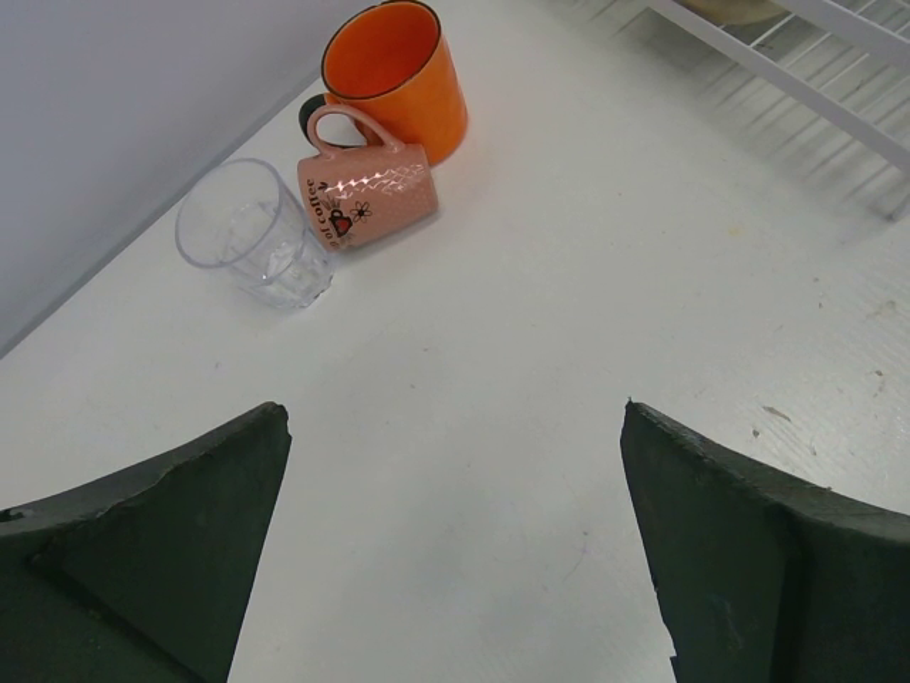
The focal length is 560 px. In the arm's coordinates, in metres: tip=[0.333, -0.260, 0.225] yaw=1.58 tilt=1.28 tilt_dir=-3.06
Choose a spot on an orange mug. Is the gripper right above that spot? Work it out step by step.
Orange mug: pixel (387, 60)
Going straight down, the gripper lands at: (550, 506)
Gap right in the picture: about -0.096 m
Gap up in the picture: about 0.322 m
Picture right, in the arm's axes = (cos(yaw), sin(yaw)) = (cos(1.58), sin(1.58)) = (-0.009, 1.000)
Picture up, in the arm's axes = (-sin(yaw), cos(yaw)) = (-1.000, -0.009)
Move = gap right * picture right + gap up * picture up = -0.096 * (-0.009, 1.000) + 0.322 * (-1.000, -0.009) = (-0.321, -0.099) m
Target = tip + move = (0.333, -0.260) + (-0.321, -0.099) = (0.012, -0.359) m
Length of the move = sqrt((-0.321)^2 + (-0.099)^2) = 0.336 m
Lined up (within 0.02 m)? 0.336 >= 0.02, so no
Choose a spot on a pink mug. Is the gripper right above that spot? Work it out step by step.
Pink mug: pixel (364, 192)
Going straight down, the gripper lands at: (550, 506)
Gap right in the picture: about -0.106 m
Gap up in the picture: about 0.202 m
Picture right, in the arm's axes = (cos(yaw), sin(yaw)) = (cos(1.58), sin(1.58)) = (-0.009, 1.000)
Picture up, in the arm's axes = (-sin(yaw), cos(yaw)) = (-1.000, -0.009)
Move = gap right * picture right + gap up * picture up = -0.106 * (-0.009, 1.000) + 0.202 * (-1.000, -0.009) = (-0.201, -0.108) m
Target = tip + move = (0.333, -0.260) + (-0.201, -0.108) = (0.132, -0.368) m
Length of the move = sqrt((-0.201)^2 + (-0.108)^2) = 0.228 m
Lined up (within 0.02 m)? 0.228 >= 0.02, so no
